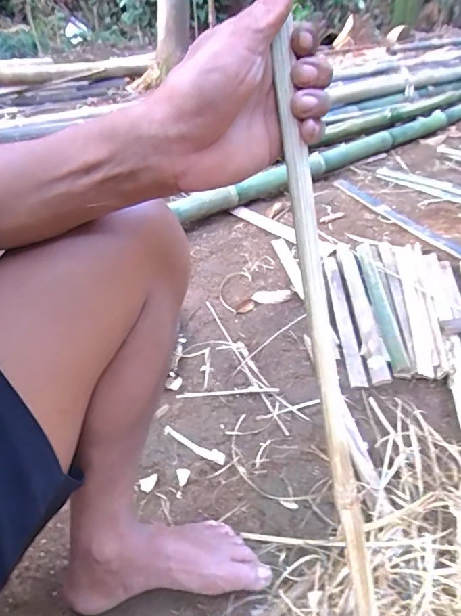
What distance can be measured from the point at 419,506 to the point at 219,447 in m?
0.28

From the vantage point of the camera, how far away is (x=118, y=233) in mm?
314

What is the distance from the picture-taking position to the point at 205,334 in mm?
865

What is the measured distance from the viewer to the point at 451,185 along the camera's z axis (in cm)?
129.6

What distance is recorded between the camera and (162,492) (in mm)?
611

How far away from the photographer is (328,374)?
0.32 meters

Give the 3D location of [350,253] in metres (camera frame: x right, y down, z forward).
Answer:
(0.297, -0.135, 1.069)

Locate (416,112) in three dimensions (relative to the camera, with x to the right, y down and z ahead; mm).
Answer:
(790, -833, 1838)

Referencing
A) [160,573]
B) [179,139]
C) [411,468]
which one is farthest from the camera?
[411,468]

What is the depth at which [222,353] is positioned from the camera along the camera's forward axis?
0.81 meters

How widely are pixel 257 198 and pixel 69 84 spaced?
5.576 ft

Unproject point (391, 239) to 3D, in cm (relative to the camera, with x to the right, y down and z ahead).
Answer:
(43.2, -18.4, 116.1)

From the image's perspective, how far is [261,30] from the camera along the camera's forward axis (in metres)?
0.22

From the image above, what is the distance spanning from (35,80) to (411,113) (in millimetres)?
1937

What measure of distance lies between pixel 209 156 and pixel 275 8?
0.08 meters

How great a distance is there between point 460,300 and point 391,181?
2.192 feet

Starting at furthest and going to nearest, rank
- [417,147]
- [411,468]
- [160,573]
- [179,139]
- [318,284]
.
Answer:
[417,147] → [411,468] → [160,573] → [318,284] → [179,139]

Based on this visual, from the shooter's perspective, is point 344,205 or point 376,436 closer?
point 376,436

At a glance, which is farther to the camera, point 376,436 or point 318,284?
point 376,436

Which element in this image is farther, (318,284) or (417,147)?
(417,147)

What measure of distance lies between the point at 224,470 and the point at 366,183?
1.15 m

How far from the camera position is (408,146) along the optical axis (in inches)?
63.14

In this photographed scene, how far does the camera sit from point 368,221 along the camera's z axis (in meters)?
1.21
